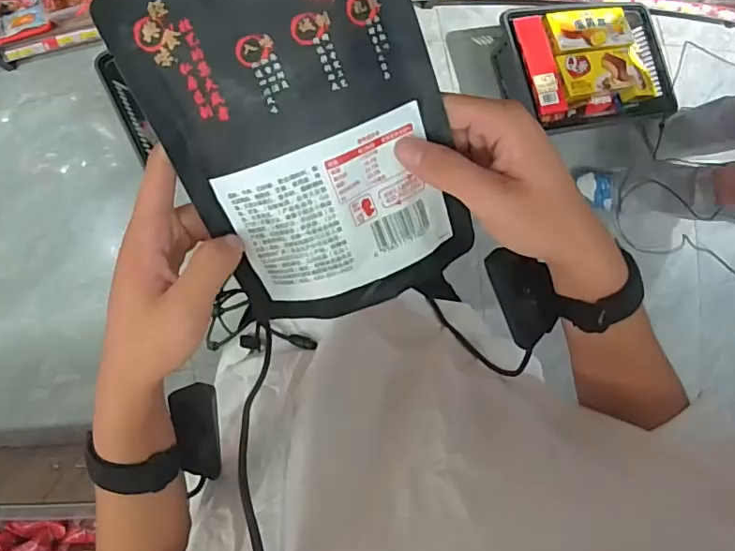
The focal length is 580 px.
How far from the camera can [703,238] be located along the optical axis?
144.9cm

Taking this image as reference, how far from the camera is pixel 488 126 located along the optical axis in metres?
0.307

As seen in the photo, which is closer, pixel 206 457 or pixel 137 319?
pixel 137 319

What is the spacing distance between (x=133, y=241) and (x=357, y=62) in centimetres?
15.3

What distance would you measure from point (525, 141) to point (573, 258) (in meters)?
0.073

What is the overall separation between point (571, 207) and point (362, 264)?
0.409ft

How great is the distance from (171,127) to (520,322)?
0.260 metres

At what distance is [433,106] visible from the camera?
30.9 cm

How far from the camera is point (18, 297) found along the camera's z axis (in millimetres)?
1322

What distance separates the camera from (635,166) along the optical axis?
4.442 ft

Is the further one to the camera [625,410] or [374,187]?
[625,410]

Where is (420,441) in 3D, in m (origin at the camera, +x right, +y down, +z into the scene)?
(0.033, 0.097, 0.329)

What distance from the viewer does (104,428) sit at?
0.311 metres

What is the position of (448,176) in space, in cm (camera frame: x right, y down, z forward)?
(4.4, -5.2, 30.2)

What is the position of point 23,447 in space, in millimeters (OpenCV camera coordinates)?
(-930, 469, 1318)

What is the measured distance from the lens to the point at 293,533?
267 mm

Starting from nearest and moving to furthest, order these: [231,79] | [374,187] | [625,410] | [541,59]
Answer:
[231,79] < [374,187] < [625,410] < [541,59]

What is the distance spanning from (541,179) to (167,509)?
0.310 metres

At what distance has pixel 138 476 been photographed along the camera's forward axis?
1.067 feet

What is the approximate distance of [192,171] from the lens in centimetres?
30.4

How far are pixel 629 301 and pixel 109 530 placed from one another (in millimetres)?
371

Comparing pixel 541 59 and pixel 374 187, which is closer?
pixel 374 187

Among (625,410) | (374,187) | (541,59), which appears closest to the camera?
(374,187)
